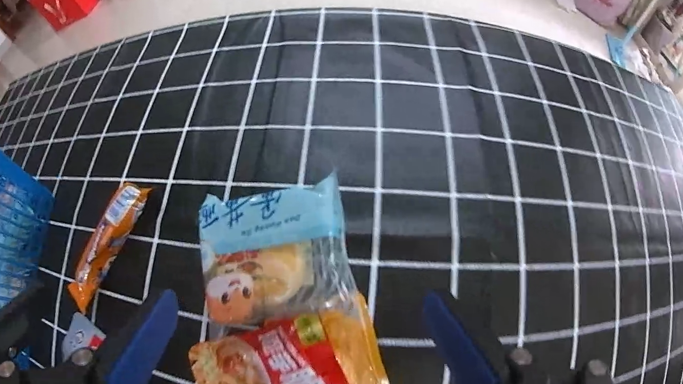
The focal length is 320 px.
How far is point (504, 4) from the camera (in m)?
0.813
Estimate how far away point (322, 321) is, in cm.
16.4
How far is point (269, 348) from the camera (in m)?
0.163
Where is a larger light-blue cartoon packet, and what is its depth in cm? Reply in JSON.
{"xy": [274, 257], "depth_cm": 15.9}
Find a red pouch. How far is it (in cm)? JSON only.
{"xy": [274, 370], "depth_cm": 15.5}
